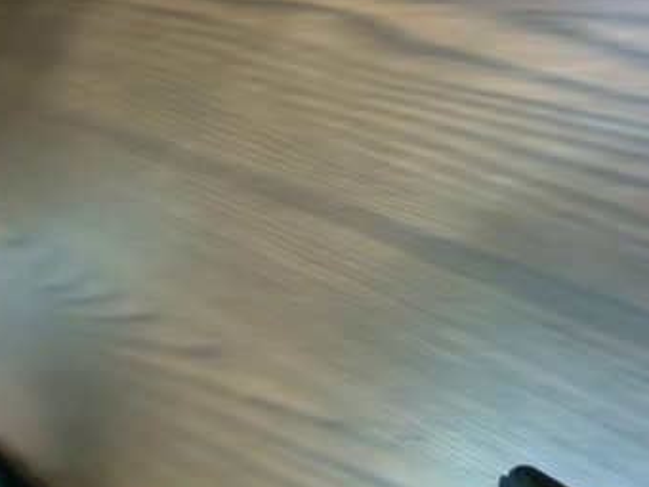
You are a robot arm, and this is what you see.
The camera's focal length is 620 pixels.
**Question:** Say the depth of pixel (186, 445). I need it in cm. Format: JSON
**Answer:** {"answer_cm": 32.8}

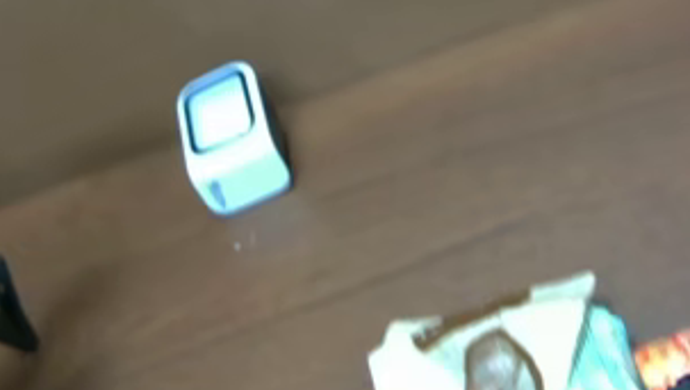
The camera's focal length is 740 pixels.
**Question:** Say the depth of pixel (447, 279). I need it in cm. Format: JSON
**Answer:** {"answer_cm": 55.8}

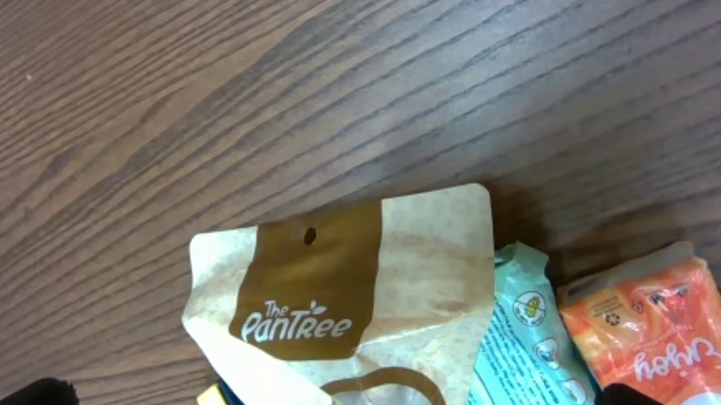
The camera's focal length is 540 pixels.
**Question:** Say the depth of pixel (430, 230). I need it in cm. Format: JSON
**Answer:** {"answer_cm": 19.8}

